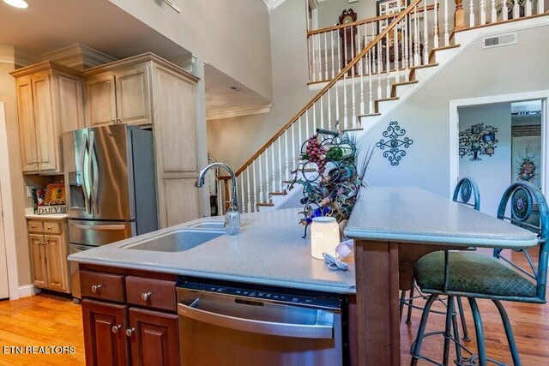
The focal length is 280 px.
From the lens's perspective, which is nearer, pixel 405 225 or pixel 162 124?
pixel 405 225

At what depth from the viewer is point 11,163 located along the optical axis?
303cm

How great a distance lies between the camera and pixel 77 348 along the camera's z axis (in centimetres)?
206

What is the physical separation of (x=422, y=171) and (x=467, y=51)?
1609 millimetres

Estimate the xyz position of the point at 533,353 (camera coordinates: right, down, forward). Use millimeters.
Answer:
(1668, 1097, 1790)

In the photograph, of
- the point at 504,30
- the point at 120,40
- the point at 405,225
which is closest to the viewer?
the point at 405,225

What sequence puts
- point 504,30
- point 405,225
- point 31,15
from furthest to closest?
point 504,30
point 31,15
point 405,225

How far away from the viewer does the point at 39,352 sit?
2.03 m

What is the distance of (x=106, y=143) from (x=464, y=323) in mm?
3151

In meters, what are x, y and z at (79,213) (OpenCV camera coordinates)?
(-1.94, 0.31, 2.76)

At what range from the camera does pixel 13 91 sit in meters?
3.06

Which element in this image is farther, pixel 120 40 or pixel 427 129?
pixel 427 129

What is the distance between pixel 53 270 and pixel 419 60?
5175mm

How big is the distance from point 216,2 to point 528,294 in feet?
14.2

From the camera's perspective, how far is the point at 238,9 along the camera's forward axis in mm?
4375

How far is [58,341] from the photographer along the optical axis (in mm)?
2148

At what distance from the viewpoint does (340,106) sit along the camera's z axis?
511 centimetres

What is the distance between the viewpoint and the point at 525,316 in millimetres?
2246

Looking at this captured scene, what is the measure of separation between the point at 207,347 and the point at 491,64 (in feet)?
14.3

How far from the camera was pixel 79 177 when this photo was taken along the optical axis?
2.72 meters

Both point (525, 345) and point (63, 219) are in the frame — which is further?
point (63, 219)

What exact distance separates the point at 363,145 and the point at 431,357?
8.95 feet

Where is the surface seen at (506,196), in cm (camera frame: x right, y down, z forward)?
(109, 6, 130)
